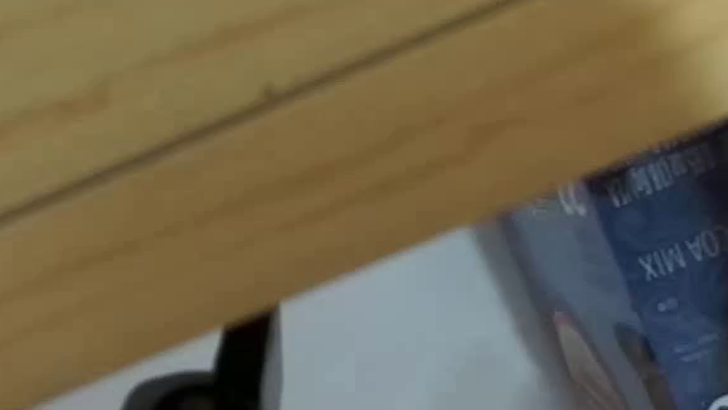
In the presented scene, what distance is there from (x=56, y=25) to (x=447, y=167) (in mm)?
33

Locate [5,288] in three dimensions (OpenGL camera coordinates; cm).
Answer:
(-3.0, -0.7, -7.7)

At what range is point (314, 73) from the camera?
0.074m

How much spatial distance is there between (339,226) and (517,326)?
0.295 metres

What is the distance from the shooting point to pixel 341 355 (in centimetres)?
36.1

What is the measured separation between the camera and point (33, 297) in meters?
0.078

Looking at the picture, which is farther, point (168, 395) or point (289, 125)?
point (168, 395)

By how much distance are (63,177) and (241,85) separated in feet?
0.054

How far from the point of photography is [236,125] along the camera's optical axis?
0.075 meters

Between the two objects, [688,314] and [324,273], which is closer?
[324,273]

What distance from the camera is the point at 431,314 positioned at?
0.361 metres

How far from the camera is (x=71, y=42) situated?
0.239ft

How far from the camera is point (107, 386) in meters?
0.353

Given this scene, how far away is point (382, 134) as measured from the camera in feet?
0.249

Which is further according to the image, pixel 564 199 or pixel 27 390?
pixel 564 199

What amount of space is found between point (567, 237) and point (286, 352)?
0.156 m

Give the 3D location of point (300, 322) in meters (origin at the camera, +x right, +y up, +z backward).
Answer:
(-0.025, -0.046, -0.359)

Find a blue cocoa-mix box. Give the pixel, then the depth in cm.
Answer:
(671, 323), 20.8 cm
